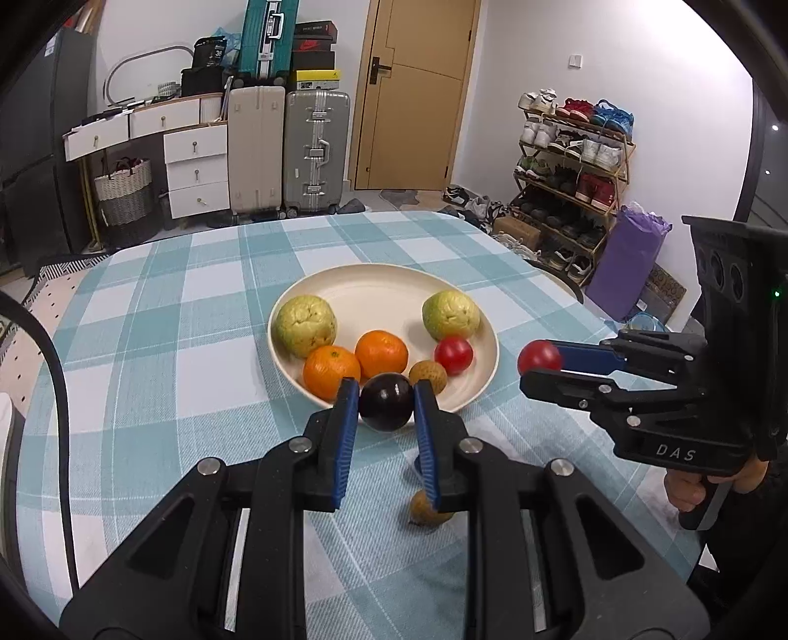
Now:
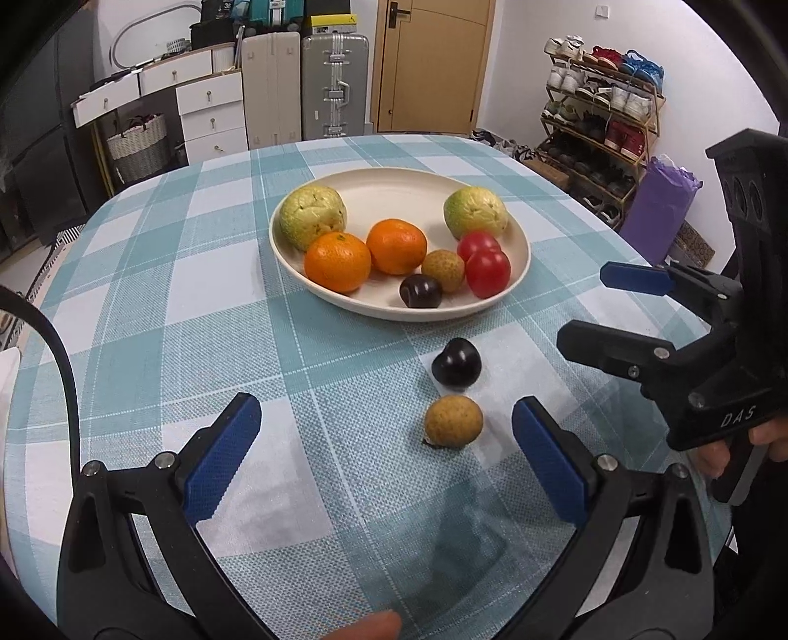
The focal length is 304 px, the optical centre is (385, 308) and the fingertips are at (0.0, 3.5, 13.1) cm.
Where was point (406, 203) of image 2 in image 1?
[387, 301]
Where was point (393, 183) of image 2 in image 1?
[375, 279]
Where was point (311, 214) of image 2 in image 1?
[306, 328]
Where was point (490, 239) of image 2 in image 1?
[464, 342]
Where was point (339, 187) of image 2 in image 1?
[327, 286]
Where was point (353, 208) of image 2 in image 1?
[341, 312]
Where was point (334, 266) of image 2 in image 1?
[330, 380]
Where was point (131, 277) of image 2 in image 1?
[134, 361]
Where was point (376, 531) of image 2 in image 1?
[377, 588]
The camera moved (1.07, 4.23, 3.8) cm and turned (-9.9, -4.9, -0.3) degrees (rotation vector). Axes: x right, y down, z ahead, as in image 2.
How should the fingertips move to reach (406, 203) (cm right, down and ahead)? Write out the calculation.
Match in image 1: (387, 301)
Lens distortion: too large to triangulate
Estimated depth ≈ 31.4 cm
Right of the camera ≈ 2.2 cm
Down from the camera ≈ -11.4 cm
From the fingertips = (right, down, depth) − fingertips = (2.2, -11.4, 31.4) − (0.0, 3.5, 13.1) = (2.2, -14.9, 18.3) cm
Is that point where the fingertips would close? no
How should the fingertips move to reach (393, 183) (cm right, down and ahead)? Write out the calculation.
Match in image 1: (375, 279)
Lens distortion: too large to triangulate
Estimated depth ≈ 32.9 cm
Right of the camera ≈ 0.9 cm
Down from the camera ≈ -14.4 cm
From the fingertips = (right, down, depth) − fingertips = (0.9, -14.4, 32.9) − (0.0, 3.5, 13.1) = (0.9, -17.9, 19.8) cm
Is that point where the fingertips would close? no
